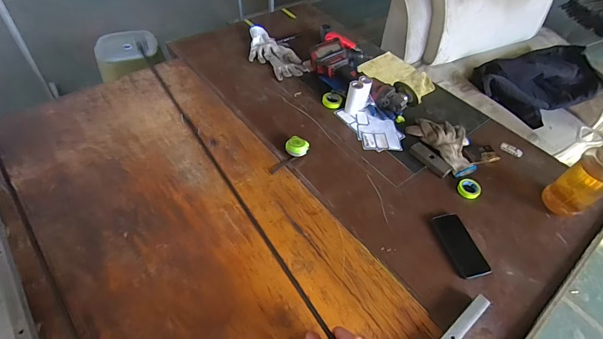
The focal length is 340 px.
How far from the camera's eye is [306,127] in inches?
40.57

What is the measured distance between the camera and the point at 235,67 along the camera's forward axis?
4.002ft

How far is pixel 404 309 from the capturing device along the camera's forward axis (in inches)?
27.33

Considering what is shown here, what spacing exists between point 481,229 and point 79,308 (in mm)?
910

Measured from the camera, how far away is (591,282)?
154.3 cm

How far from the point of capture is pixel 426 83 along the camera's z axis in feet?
4.160

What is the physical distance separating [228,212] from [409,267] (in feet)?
1.450

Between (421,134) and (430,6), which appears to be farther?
(430,6)

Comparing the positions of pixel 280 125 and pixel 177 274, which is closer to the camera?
pixel 177 274

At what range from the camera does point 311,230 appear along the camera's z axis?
0.803 metres

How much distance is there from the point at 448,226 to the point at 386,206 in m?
0.155

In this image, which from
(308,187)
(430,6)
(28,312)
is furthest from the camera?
(430,6)

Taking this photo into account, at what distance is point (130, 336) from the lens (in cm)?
63.0

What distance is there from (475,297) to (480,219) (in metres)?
0.227

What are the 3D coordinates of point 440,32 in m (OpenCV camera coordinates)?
(0.706, -0.701, 1.708)

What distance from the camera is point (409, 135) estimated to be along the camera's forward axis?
3.440 ft

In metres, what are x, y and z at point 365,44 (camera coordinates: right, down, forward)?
(0.284, -0.557, 1.489)

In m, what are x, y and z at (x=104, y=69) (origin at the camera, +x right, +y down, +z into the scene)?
(-0.962, -0.487, 1.634)

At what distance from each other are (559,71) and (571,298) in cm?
117.9

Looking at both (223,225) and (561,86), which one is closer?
(223,225)

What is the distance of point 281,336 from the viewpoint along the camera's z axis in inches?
25.40

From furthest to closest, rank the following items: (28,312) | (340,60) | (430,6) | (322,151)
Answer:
(430,6)
(340,60)
(322,151)
(28,312)

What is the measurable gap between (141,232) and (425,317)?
64.7 centimetres
